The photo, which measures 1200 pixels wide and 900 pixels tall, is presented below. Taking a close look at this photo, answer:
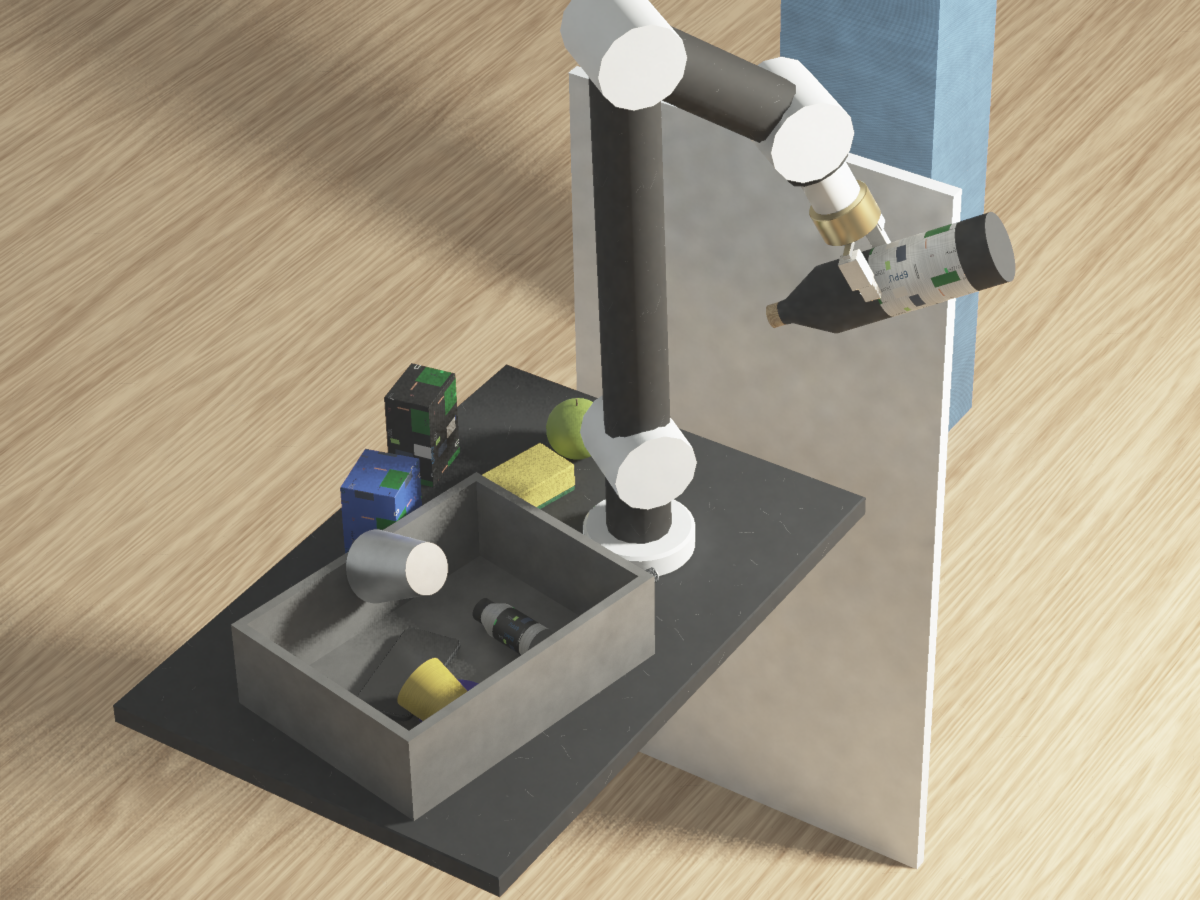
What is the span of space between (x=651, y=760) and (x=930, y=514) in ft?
2.58

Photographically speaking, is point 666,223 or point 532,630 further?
point 666,223

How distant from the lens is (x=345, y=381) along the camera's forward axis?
588.7 cm

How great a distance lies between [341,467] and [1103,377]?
1331 millimetres

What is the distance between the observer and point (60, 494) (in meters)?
5.64

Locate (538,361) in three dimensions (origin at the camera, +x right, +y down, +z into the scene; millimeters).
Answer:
(-108, -156, 5926)

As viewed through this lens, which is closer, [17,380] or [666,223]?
[666,223]

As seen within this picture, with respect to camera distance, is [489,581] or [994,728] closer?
[489,581]

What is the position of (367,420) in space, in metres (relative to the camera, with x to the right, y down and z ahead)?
(-0.399, -0.051, 5.794)

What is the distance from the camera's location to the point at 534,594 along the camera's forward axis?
4.14 metres

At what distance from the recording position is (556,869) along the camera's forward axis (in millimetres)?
4901

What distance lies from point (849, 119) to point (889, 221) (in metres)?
0.34

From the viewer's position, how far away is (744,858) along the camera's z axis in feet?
16.12

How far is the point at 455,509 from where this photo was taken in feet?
13.55

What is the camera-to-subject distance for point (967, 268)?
404.0cm

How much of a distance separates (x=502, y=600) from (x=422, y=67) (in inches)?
109.86

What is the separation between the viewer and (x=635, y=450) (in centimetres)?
405.5
